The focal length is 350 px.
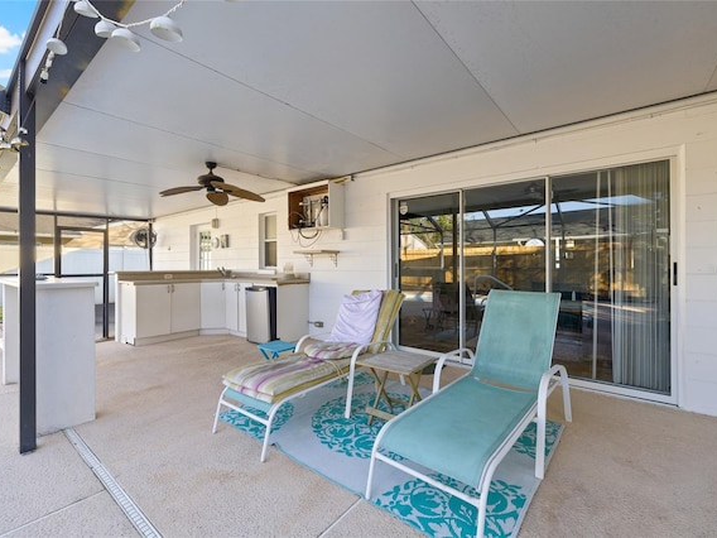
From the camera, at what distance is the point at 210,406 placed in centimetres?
302

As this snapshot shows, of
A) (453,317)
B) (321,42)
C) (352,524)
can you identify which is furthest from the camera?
(453,317)

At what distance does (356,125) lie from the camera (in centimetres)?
341

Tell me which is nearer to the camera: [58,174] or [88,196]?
[58,174]

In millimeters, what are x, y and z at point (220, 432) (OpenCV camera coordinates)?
(-1017, 1199, 2534)

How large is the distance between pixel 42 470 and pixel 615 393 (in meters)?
4.49

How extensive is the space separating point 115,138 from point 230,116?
1.49 meters

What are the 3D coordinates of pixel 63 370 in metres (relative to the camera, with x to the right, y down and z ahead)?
(-2.25, 0.77, 2.60)

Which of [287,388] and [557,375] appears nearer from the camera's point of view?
[287,388]

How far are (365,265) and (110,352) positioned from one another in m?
3.76

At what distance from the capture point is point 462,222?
13.9ft

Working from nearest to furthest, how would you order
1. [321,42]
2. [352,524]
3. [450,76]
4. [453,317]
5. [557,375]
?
[352,524], [321,42], [450,76], [557,375], [453,317]

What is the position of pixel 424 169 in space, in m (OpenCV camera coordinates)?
(0.83, -1.26, 4.45)

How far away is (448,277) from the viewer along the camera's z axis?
14.4ft

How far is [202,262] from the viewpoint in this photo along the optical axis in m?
8.08

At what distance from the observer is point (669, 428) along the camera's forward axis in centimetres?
266

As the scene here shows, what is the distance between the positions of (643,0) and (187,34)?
2.47 meters

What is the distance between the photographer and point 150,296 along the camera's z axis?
5.32 m

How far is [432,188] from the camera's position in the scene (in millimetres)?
4401

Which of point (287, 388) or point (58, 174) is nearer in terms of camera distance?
point (287, 388)

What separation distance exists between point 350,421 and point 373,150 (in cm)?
296

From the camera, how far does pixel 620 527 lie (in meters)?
1.67

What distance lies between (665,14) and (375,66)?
5.34 ft
